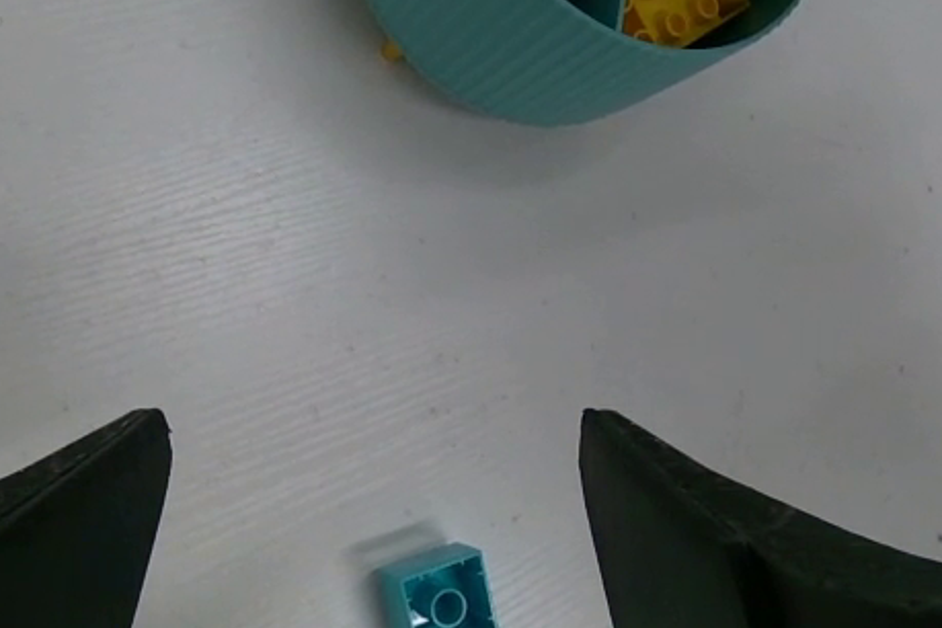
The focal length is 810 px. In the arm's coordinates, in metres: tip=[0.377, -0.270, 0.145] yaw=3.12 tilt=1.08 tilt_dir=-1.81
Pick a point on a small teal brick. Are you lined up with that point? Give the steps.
Small teal brick: pixel (436, 606)
Spot straight below the gripper: (237, 440)
Gap right in the picture ≈ 0.069 m
Gap up in the picture ≈ -0.058 m
Picture right, in the arm's axes = (cos(yaw), sin(yaw)) = (cos(3.12), sin(3.12)) = (-1.000, 0.022)
Picture up, in the arm's axes = (-sin(yaw), cos(yaw)) = (-0.022, -1.000)
Move = gap right · picture right + gap up · picture up = 0.069 · (-1.000, 0.022) + (-0.058) · (-0.022, -1.000) = (-0.068, 0.060) m
New position = tip + move = (0.377, -0.270) + (-0.068, 0.060) = (0.309, -0.210) m
Distance to move = √((-0.068)² + 0.060²) = 0.091 m
Lined up (within 0.02 m)? 0.091 ≥ 0.02, so no
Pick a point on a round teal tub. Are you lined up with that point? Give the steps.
Round teal tub: pixel (518, 21)
Spot straight below the gripper: (237, 440)
Gap right in the picture ≈ 0.061 m
Gap up in the picture ≈ 0.117 m
Picture right, in the arm's axes = (cos(yaw), sin(yaw)) = (cos(3.12), sin(3.12)) = (-1.000, 0.022)
Picture up, in the arm's axes = (-sin(yaw), cos(yaw)) = (-0.022, -1.000)
Move = gap right · picture right + gap up · picture up = 0.061 · (-1.000, 0.022) + 0.117 · (-0.022, -1.000) = (-0.064, -0.116) m
New position = tip + move = (0.377, -0.270) + (-0.064, -0.116) = (0.313, -0.386) m
Distance to move = √((-0.064)² + (-0.116)²) = 0.132 m
Lined up (within 0.02 m)? 0.132 ≥ 0.02, so no
